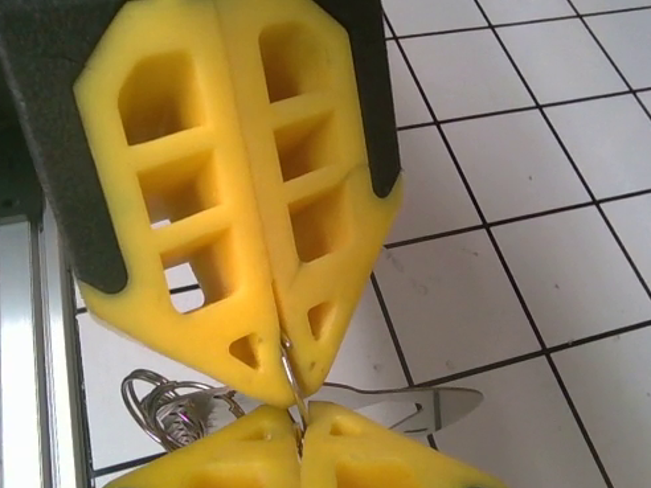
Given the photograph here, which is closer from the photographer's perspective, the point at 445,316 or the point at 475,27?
the point at 445,316

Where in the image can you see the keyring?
(293, 381)

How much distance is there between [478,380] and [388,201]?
0.297m

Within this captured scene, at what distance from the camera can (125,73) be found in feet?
0.197

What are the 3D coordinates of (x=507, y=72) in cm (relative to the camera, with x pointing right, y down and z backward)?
(16.5, -15.6, -48.5)

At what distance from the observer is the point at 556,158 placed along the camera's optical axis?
17.62 inches

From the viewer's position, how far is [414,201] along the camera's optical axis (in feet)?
1.329

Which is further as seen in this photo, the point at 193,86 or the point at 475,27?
the point at 475,27

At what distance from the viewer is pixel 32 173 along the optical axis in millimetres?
352

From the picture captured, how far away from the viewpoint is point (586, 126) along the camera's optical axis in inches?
18.49

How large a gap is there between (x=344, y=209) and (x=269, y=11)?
0.030m

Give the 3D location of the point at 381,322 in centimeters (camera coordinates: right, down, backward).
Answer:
(3.7, 5.3, -35.7)

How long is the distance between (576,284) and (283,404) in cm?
36.5

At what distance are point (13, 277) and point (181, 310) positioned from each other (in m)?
0.114

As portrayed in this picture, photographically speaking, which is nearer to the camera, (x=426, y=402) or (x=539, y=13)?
(x=426, y=402)

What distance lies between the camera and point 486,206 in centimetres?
41.4

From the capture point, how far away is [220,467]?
0.230ft

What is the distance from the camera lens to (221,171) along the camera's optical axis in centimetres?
6.8
